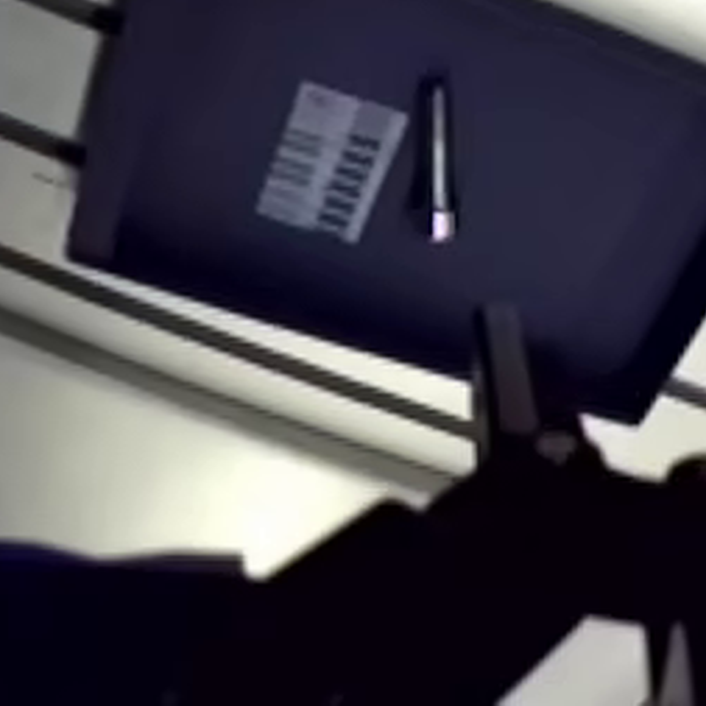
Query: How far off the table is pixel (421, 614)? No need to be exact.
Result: Around 26 cm.
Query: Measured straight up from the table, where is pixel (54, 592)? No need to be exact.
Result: Around 26 cm.
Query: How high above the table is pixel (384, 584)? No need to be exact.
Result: Around 26 cm.
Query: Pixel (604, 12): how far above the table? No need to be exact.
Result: Around 0 cm.
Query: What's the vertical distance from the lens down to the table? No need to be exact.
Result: Around 32 cm.
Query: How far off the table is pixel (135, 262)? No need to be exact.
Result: Around 2 cm.
